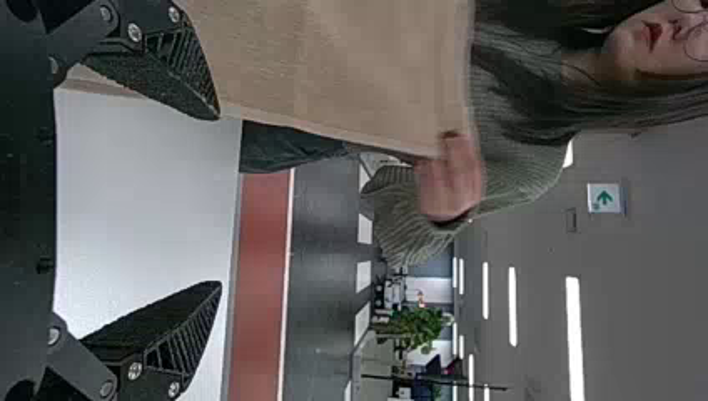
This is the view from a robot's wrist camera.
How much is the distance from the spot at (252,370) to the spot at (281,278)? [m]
0.75
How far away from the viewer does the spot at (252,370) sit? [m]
2.53
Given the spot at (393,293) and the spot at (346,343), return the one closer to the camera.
spot at (346,343)
